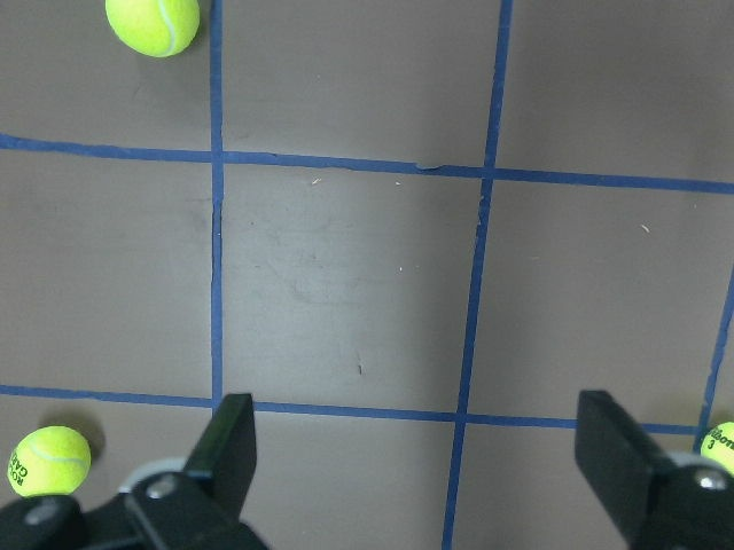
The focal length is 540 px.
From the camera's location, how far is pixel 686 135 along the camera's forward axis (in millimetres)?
464

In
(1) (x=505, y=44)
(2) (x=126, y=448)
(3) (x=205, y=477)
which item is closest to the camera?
(3) (x=205, y=477)

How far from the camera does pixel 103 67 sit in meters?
0.447

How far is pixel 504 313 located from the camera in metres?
0.498

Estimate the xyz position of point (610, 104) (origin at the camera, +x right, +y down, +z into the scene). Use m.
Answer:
(0.200, -0.144, 0.458)

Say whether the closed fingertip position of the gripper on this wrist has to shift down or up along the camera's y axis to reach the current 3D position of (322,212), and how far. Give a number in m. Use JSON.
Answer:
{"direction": "up", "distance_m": 0.093}

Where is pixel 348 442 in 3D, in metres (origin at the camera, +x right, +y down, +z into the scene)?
(-0.027, 0.166, 0.526)

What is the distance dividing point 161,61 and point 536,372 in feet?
1.424

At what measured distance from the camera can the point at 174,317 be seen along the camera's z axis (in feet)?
1.628

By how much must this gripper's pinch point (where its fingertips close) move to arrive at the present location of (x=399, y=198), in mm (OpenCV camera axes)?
(9, -105, 315)

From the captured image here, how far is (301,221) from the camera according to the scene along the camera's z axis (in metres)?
0.477

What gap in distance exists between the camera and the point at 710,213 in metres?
0.479

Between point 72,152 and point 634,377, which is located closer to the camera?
point 72,152

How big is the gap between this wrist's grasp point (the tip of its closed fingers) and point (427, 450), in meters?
0.396

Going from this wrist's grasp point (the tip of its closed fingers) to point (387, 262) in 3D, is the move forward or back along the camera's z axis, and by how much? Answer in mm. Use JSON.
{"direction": "forward", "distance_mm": 327}

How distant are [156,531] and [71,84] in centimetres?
47.1

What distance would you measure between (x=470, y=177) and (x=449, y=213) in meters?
0.037

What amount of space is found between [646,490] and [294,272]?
40.4 cm

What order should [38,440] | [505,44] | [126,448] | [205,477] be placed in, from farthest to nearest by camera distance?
[126,448], [38,440], [505,44], [205,477]

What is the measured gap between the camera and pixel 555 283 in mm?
492

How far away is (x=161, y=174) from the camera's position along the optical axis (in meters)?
0.467

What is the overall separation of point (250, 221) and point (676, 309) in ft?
1.311

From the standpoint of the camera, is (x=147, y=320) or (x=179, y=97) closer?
(x=179, y=97)

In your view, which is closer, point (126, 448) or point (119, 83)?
point (119, 83)

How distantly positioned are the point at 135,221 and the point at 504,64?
1.137 feet

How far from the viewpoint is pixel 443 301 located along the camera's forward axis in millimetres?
495

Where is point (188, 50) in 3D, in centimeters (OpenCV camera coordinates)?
(-15.6, -18.5, 44.5)
